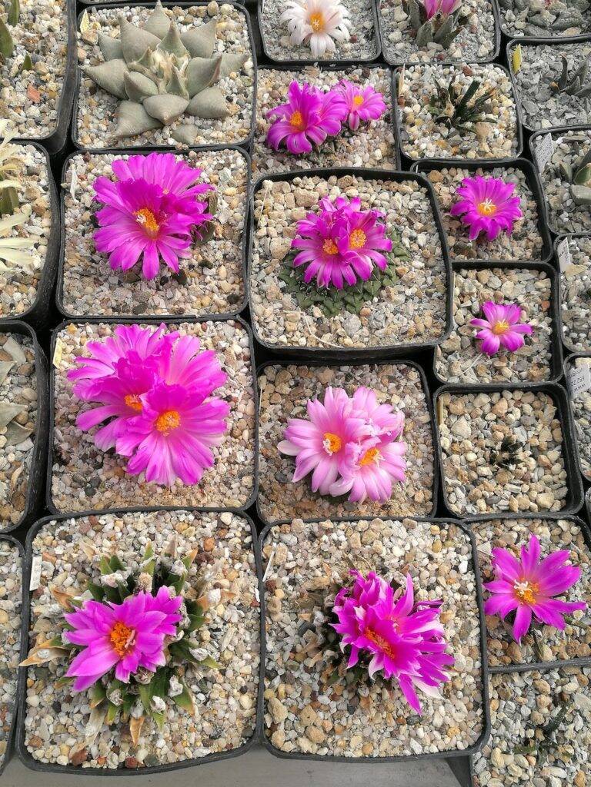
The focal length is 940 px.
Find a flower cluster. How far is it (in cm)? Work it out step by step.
Position in the image: (153, 400)
Endpoints: (105, 339), (205, 466)
Size in the image = sqrt((205 - 105)^2 + (466 - 339)^2) = 162 px
Actual size: about 6.8 cm
Distance from the camera = focal length * actual size / size in the image = 940 * 6.8 / 162 = 39.5 cm
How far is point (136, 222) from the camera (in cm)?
44.0
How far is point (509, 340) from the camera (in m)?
0.475
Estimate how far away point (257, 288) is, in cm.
46.6
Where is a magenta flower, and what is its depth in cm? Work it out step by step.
Position in the image: (392, 635)
Endpoints: (350, 588), (439, 684)
Size in the image = sqrt((439 - 350)^2 + (684 - 588)^2) = 131 px
Actual size: about 5.3 cm
Distance from the camera = focal length * actual size / size in the image = 940 * 5.3 / 131 = 38.0 cm
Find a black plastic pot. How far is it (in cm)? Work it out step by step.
Position in the image: (25, 669)
Endpoints: (121, 775), (138, 509)
Size in the image = sqrt((138 - 121)^2 + (775 - 509)^2) = 267 px
Actual size: about 10.6 cm
Distance from the camera = focal length * actual size / size in the image = 940 * 10.6 / 267 = 37.3 cm
